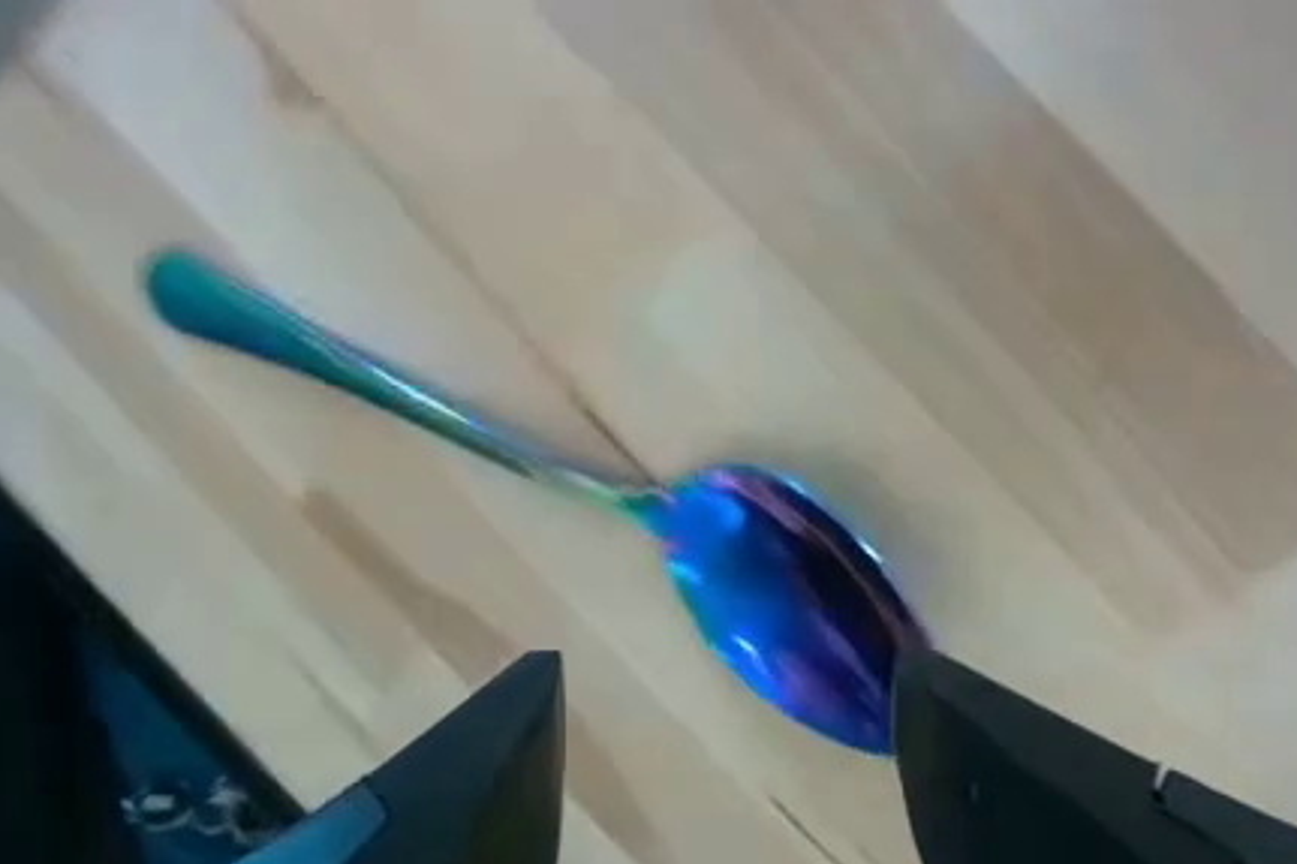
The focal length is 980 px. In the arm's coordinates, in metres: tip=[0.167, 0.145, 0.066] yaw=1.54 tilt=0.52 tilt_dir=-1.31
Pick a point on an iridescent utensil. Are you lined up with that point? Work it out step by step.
Iridescent utensil: pixel (798, 612)
Going straight down, the gripper lands at: (926, 462)
Offset right in the picture: about -0.013 m
Offset up in the picture: about -0.023 m
Picture right, in the arm's axes = (cos(yaw), sin(yaw)) = (cos(1.54), sin(1.54)) = (0.031, 1.000)
Picture up, in the arm's axes = (-sin(yaw), cos(yaw)) = (-1.000, 0.031)
Move = offset right * picture right + offset up * picture up = -0.013 * (0.031, 1.000) + (-0.023) * (-1.000, 0.031) = (0.023, -0.014) m
Target = tip + move = (0.167, 0.145) + (0.023, -0.014) = (0.190, 0.131) m
Distance to move = sqrt(0.023^2 + (-0.014)^2) = 0.027 m
Lined up (within 0.02 m)? 0.027 >= 0.02, so no
